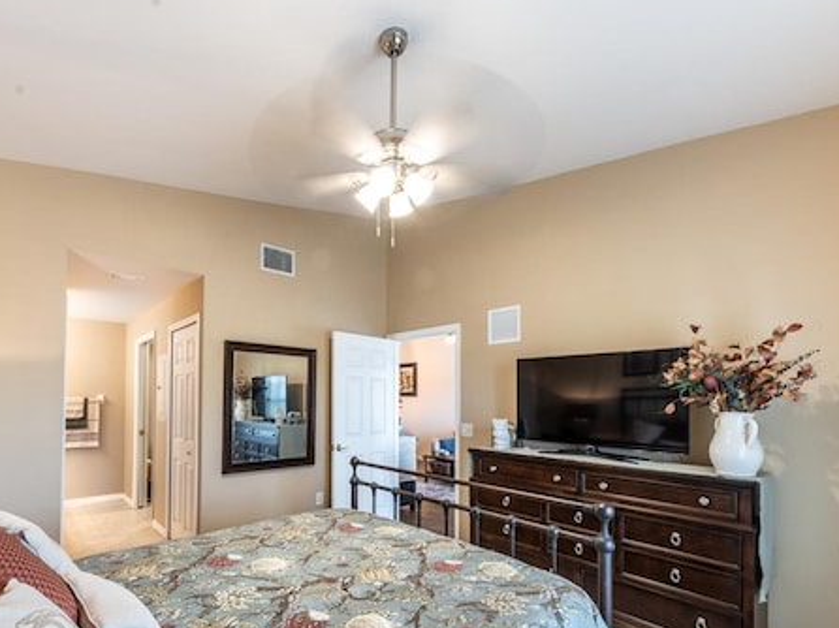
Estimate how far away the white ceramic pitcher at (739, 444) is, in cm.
254.1
